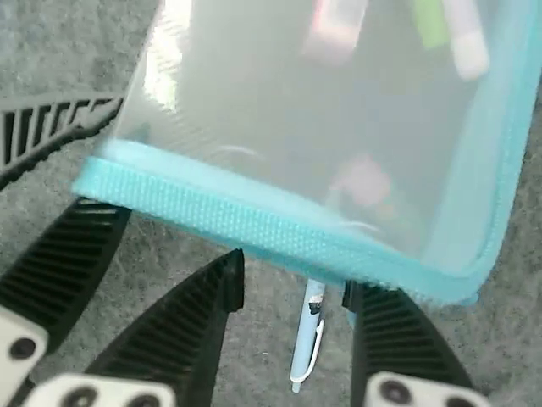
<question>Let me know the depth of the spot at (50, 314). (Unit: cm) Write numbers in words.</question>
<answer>ten centimetres</answer>
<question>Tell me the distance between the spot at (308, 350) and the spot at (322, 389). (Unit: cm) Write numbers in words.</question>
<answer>three centimetres</answer>
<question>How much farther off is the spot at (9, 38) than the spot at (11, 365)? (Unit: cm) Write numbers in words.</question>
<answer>nine centimetres</answer>
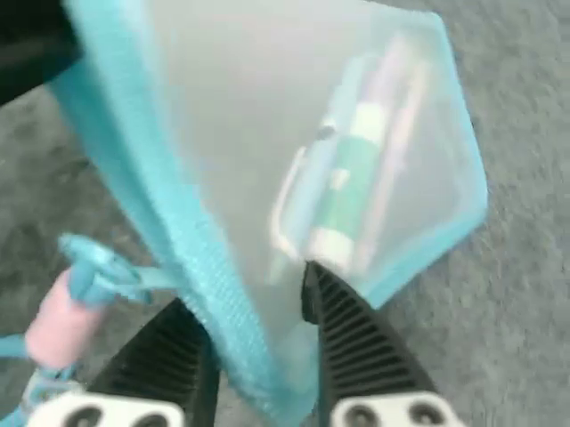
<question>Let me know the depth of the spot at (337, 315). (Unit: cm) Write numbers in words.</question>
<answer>eleven centimetres</answer>
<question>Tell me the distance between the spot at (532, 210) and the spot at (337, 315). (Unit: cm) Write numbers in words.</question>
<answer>twenty-one centimetres</answer>
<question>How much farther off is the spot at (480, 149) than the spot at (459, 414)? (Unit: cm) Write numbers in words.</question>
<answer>four centimetres</answer>
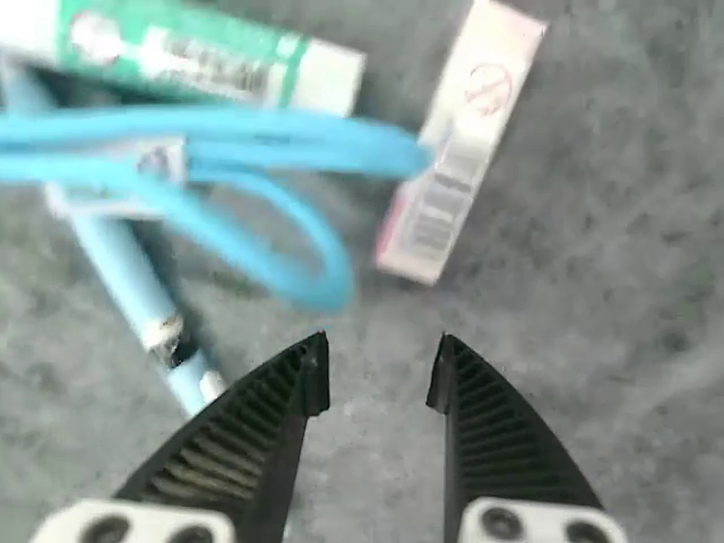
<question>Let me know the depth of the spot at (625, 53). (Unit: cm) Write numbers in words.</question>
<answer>twelve centimetres</answer>
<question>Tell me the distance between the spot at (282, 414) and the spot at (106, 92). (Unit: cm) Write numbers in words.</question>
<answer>nine centimetres</answer>
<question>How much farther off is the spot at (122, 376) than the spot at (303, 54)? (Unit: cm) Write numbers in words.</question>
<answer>four centimetres</answer>
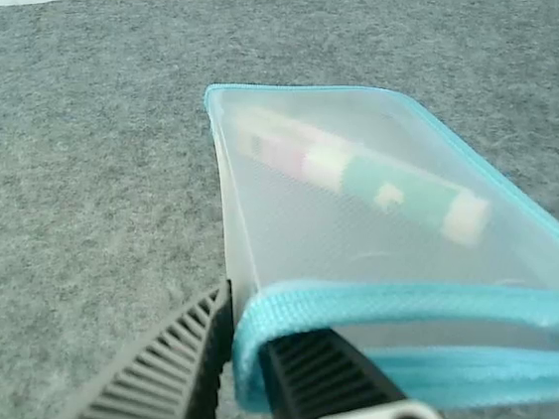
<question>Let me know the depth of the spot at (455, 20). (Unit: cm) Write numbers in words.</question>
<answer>thirty-seven centimetres</answer>
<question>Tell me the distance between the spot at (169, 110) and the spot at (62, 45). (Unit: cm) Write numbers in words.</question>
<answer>thirteen centimetres</answer>
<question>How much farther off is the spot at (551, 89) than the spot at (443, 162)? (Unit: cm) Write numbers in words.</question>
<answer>seven centimetres</answer>
